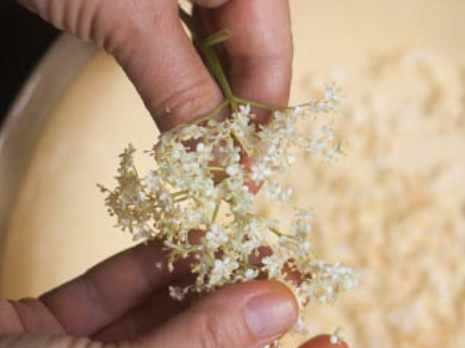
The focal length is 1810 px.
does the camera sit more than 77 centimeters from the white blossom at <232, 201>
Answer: no
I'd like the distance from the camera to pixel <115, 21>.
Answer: ~63.7 centimeters
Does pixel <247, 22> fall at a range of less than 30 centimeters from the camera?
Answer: no
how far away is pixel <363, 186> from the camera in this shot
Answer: ~78.0 centimeters
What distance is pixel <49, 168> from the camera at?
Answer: ~71.6 centimeters
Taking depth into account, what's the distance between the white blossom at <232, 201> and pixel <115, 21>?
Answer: ~8.7 centimeters
